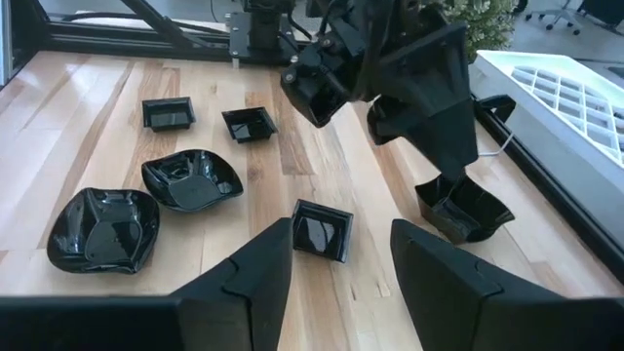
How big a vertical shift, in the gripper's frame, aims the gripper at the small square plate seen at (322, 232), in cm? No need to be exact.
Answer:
You need 11 cm down.
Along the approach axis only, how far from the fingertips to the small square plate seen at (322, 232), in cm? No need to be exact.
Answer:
19 cm.
